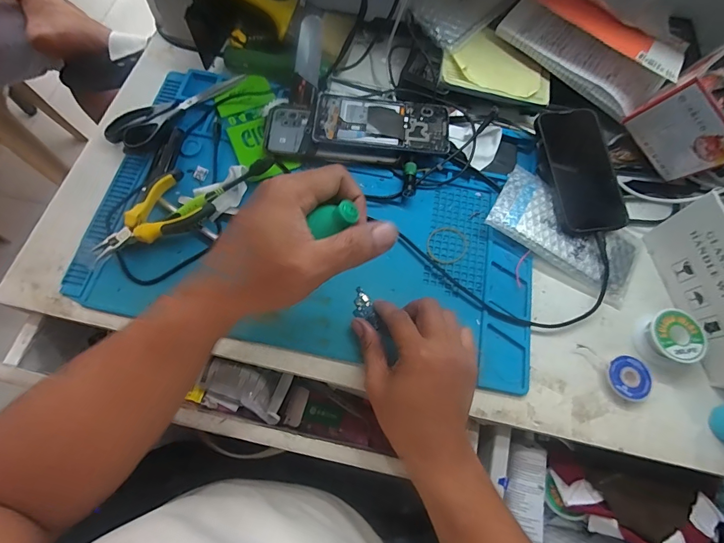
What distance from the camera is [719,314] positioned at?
36.9cm

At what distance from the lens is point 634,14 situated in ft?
1.536

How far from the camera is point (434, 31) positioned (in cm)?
46.1

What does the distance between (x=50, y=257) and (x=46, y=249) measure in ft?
0.037

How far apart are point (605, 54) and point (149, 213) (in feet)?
1.837

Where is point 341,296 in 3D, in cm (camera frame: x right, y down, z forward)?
(-2.2, 2.6, 40.0)

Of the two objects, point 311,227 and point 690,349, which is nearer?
point 311,227

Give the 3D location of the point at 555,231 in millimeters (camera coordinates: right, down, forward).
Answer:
(213, -44, 421)

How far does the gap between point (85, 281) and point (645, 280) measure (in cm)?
59.3

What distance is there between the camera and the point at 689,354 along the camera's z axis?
1.211 feet

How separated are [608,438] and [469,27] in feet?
1.571

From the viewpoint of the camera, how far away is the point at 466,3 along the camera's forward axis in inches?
18.59

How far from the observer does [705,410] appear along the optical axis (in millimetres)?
375

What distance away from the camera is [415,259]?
41.8cm

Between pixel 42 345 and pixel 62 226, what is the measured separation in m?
0.129

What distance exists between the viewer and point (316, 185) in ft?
0.861

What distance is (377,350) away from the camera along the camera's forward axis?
0.356 m

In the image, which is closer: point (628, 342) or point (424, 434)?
point (424, 434)

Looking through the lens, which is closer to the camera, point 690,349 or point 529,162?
point 690,349

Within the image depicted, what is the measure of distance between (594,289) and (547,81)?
264 mm

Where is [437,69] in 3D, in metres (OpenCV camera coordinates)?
(0.094, -0.252, 0.478)

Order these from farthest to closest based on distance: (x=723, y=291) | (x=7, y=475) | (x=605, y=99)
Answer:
(x=605, y=99), (x=723, y=291), (x=7, y=475)

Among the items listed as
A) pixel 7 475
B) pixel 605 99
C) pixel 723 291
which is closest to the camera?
pixel 7 475
